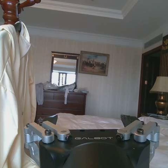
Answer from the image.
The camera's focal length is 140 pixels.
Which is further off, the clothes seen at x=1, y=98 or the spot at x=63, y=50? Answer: the spot at x=63, y=50
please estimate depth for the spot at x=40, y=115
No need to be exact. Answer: 10 ft
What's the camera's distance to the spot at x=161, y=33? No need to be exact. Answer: 10 ft
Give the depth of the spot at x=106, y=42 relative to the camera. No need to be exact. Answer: 13 ft
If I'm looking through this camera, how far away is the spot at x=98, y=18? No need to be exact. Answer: 10 ft
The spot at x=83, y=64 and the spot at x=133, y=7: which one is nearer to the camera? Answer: the spot at x=133, y=7
